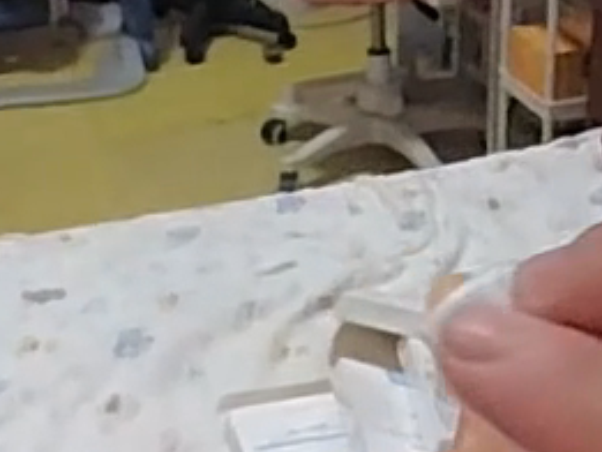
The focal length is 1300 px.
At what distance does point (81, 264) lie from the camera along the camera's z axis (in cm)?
131.6

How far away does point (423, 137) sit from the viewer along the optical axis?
2.56m

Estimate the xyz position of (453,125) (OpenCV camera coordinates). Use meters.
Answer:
(0.311, -0.206, 2.659)

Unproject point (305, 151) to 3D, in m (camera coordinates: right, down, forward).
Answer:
(0.009, -0.153, 2.643)

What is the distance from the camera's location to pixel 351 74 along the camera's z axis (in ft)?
8.62

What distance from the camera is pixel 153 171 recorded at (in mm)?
2646

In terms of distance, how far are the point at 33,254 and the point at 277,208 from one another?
0.877 ft

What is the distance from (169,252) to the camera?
1348 millimetres

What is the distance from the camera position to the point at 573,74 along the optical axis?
6.914ft

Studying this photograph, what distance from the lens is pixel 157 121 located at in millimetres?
2909

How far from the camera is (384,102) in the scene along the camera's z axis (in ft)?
8.62

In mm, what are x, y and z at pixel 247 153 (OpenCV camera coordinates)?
(-111, -152, 2700)

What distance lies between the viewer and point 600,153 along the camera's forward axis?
4.763 feet
